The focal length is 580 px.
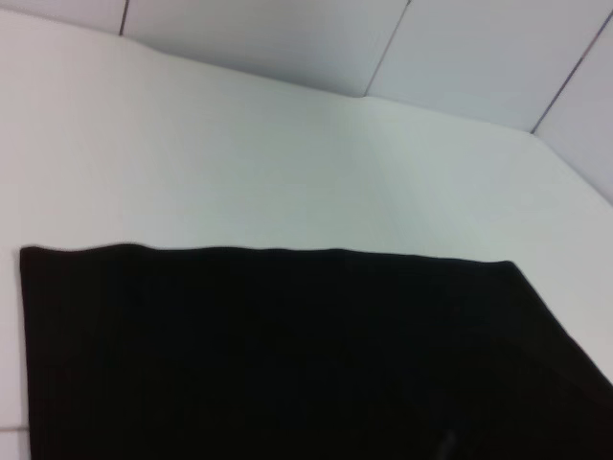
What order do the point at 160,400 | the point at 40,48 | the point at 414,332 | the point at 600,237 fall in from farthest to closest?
the point at 600,237
the point at 40,48
the point at 414,332
the point at 160,400

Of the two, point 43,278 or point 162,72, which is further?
point 162,72

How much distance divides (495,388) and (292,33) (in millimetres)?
547

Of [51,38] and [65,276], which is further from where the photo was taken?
[51,38]

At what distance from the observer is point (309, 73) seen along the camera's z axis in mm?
864

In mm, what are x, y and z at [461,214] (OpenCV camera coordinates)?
(204, -24, 740)

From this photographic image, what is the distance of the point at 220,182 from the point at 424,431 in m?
0.307

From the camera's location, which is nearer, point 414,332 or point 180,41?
point 414,332

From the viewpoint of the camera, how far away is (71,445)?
33.2cm

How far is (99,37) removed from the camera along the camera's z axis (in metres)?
0.740

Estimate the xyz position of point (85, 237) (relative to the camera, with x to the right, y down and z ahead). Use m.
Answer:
(-0.169, 0.003, 0.464)

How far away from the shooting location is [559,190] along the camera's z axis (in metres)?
0.929

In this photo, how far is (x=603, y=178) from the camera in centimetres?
98.8

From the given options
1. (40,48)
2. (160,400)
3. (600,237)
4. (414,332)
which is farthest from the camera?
(600,237)

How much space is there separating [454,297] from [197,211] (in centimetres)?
26.8

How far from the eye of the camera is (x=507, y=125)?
1067 mm

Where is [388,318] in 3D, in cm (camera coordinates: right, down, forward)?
(7.9, 7.6, 52.3)

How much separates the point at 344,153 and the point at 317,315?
0.312 metres

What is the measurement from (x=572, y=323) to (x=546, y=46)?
53.3 centimetres

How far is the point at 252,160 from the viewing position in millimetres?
650

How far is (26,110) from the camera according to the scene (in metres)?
0.566

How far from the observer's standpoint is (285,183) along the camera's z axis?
0.639 meters

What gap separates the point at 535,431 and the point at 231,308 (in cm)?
26.7
